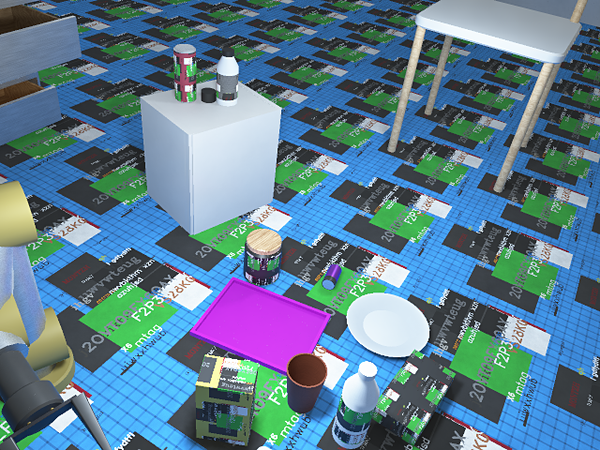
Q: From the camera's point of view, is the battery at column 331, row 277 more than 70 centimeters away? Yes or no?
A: yes
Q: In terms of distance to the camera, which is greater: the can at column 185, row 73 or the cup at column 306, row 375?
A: the can
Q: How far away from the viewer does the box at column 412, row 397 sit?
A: approx. 104 centimeters
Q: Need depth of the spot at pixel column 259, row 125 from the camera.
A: approx. 135 centimeters
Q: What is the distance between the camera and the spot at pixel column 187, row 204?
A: approx. 136 centimeters
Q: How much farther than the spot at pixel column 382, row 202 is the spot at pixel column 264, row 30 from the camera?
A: approx. 108 centimeters
